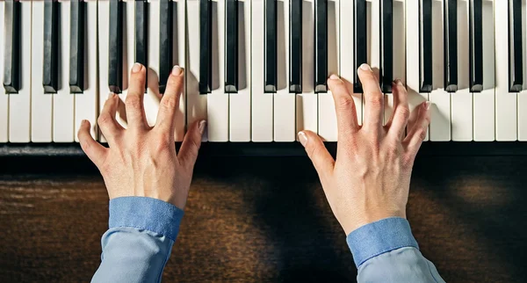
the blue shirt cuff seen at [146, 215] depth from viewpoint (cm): 57.9
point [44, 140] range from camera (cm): 61.5
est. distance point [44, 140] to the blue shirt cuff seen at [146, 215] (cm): 14.4
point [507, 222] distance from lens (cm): 68.1
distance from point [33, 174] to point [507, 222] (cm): 56.8
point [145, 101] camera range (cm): 61.2
